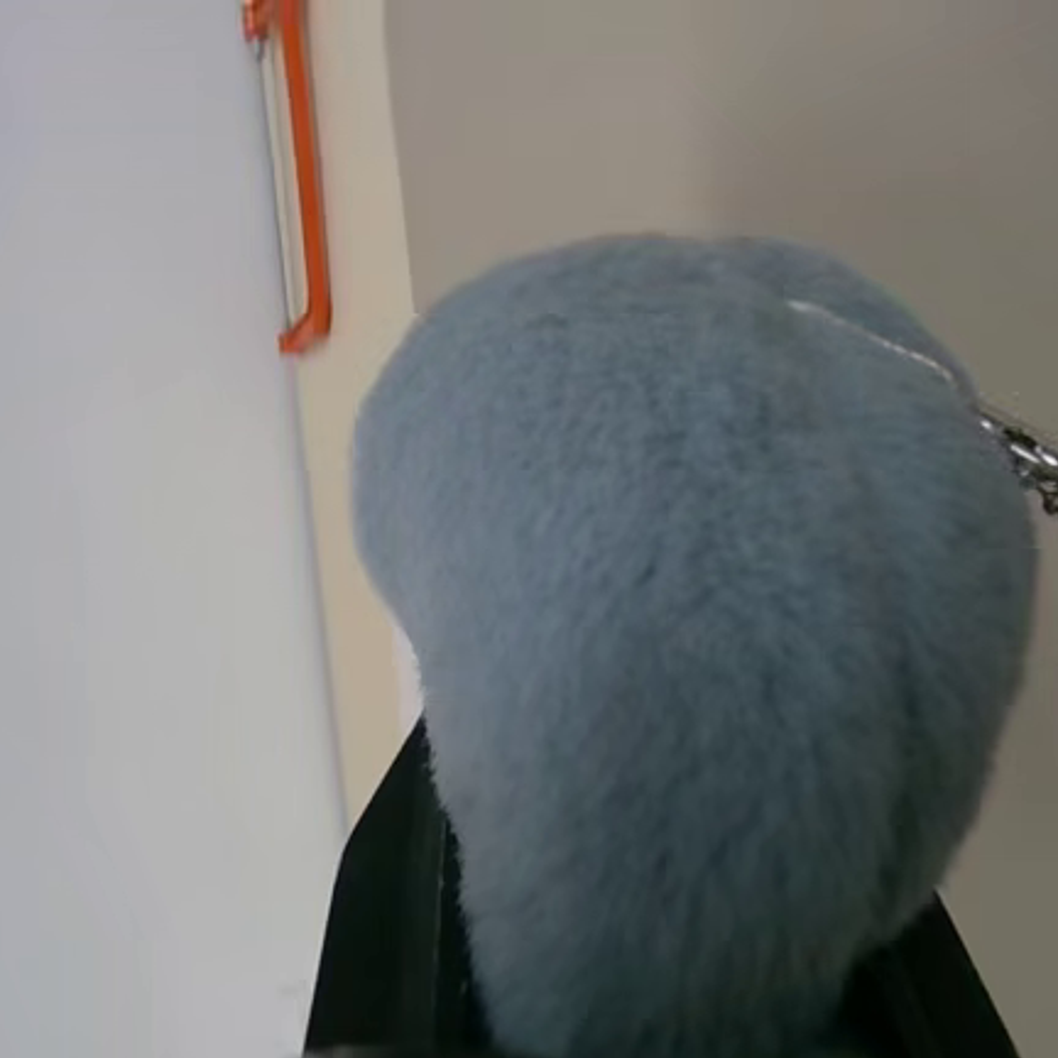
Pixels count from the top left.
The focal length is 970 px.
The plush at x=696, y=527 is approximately 4 centimeters in width.
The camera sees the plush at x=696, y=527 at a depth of 6 centimeters.
